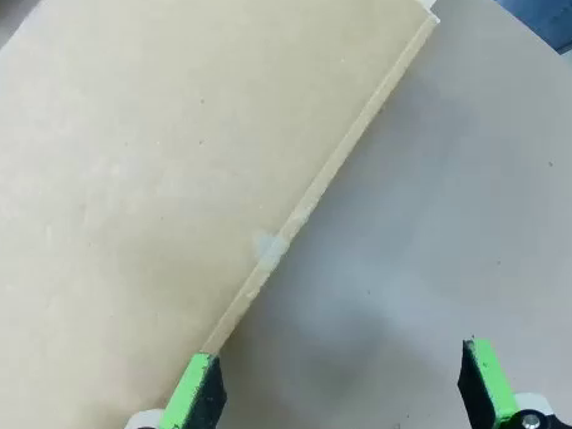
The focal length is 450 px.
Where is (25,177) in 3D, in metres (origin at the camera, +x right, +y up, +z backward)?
(-0.083, 0.012, -0.129)

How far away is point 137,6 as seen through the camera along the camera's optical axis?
139 mm

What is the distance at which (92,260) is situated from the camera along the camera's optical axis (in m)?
0.14

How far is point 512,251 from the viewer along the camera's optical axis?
0.27 metres

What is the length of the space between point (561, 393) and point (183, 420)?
273 mm

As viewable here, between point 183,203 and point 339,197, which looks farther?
point 339,197

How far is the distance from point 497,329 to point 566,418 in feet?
0.30

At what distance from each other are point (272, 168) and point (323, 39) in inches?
2.08

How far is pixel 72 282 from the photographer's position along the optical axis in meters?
0.13

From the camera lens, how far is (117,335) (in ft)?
0.45

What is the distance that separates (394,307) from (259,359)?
0.279 feet

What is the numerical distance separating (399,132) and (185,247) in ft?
0.60

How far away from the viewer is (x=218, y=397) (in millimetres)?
139

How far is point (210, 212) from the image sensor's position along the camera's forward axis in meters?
0.15

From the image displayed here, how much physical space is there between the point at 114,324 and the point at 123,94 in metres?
0.07

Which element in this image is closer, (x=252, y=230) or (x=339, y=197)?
(x=252, y=230)

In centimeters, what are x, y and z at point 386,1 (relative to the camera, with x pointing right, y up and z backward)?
(4.0, 8.8, -17.0)

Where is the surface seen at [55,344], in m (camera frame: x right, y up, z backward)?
(-0.075, -0.041, -0.131)

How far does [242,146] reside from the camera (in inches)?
5.94

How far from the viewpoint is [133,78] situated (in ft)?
0.46

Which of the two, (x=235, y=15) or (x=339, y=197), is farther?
(x=339, y=197)
